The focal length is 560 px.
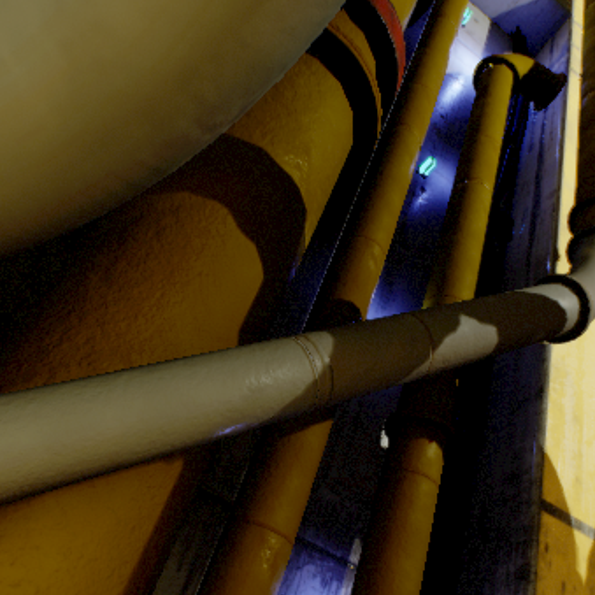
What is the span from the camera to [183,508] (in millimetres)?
1594

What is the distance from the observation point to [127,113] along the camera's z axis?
1049 mm

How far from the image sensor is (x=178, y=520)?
5.15 feet

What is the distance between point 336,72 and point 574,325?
1.60 metres

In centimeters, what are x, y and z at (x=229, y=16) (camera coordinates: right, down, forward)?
(-11, -43, 96)

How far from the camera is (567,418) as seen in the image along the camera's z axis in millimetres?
2713

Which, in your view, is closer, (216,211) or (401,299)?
(216,211)

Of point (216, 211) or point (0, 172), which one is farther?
point (216, 211)

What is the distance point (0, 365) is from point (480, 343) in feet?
5.25

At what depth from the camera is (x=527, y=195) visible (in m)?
4.25

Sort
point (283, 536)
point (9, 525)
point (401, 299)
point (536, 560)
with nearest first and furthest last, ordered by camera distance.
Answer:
point (9, 525), point (283, 536), point (536, 560), point (401, 299)

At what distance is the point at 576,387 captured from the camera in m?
2.87

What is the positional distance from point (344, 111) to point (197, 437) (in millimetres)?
1887

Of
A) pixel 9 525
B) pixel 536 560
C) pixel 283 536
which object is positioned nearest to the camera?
pixel 9 525

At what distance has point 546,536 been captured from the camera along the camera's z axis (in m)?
2.26

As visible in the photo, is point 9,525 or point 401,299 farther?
point 401,299

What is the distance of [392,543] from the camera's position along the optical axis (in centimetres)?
198

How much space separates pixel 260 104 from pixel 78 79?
4.91 ft

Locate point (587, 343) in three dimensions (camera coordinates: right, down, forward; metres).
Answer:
(1.64, 0.28, 3.12)

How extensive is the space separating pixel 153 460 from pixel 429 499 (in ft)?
3.88

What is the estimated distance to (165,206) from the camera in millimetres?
1964

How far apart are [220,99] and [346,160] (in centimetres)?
209

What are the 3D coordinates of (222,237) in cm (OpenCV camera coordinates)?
(-25, -18, 195)
